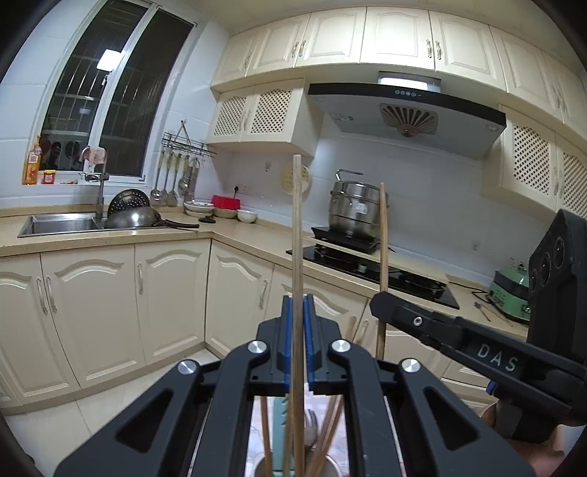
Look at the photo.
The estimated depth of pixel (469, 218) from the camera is 992 millimetres.
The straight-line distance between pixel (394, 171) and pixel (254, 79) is 1062 millimetres.
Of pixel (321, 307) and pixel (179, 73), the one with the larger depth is pixel (179, 73).
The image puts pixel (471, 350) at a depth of 70 millimetres.
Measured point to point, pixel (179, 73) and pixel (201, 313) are 1608 millimetres apart.
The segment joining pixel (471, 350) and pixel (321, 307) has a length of 804 millimetres.
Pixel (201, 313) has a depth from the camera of 1190 millimetres.
